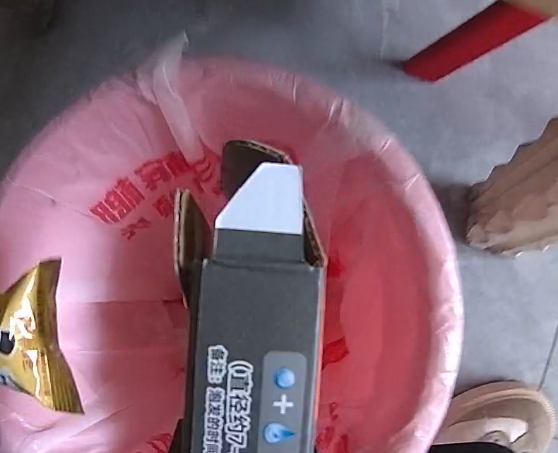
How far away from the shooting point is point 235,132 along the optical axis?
10.02 inches

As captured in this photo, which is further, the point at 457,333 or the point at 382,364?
the point at 382,364

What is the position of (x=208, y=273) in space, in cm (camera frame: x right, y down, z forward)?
(-1.3, 0.9, 8.0)

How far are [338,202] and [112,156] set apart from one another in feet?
0.458

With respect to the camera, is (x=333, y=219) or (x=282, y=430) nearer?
(x=282, y=430)

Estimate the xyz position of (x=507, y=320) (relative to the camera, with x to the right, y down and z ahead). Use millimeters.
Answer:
(254, 90, 424)

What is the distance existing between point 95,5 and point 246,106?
0.508 m

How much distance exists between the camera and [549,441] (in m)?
0.344

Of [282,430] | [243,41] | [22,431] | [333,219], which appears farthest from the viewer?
[243,41]

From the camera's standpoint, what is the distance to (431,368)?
0.565 ft

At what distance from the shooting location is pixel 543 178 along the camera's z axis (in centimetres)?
26.1

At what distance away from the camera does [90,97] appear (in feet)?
0.687

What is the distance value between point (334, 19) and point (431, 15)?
0.418 ft

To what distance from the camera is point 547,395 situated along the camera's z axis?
1.322 feet

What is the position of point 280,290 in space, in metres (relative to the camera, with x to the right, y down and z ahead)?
(0.000, 0.012, 0.081)

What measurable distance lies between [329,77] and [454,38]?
15.8cm

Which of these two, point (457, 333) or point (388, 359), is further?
point (388, 359)

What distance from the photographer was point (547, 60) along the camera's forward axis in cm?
47.7

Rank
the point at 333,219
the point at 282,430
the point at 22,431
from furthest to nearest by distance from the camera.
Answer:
the point at 333,219
the point at 22,431
the point at 282,430

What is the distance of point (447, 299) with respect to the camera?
0.572 ft

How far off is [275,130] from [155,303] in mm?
236

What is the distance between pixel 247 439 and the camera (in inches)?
2.90

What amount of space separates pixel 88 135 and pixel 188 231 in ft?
0.564
